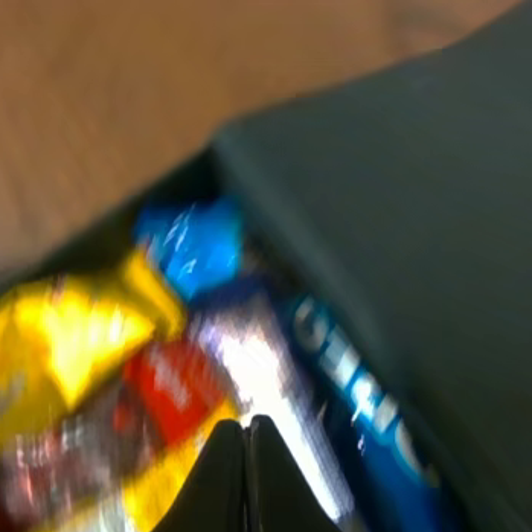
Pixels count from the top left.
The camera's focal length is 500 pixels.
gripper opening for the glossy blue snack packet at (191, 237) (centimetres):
3.8
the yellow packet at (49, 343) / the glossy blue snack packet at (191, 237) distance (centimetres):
6.7
